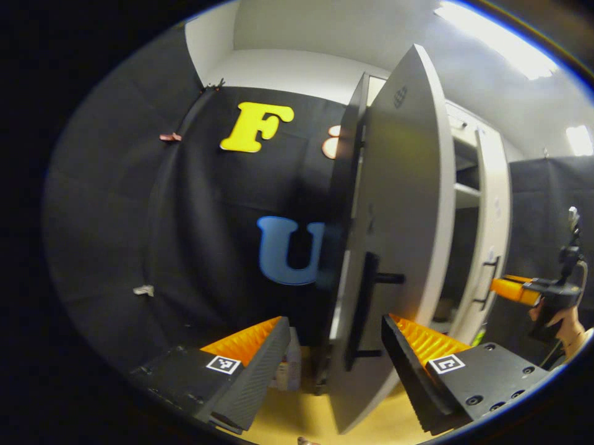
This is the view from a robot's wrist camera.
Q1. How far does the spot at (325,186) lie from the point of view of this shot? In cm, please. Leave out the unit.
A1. 90.1

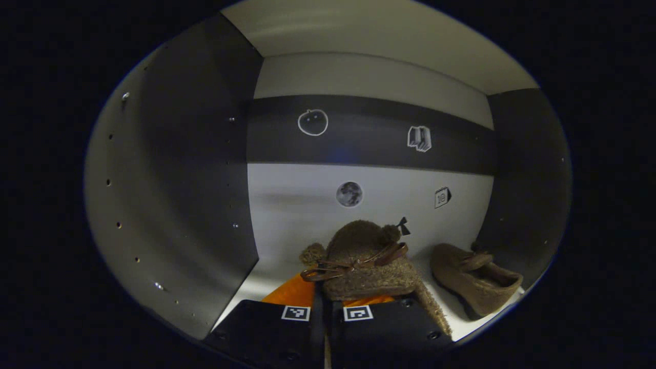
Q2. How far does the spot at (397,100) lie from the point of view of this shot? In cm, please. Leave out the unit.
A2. 20.1

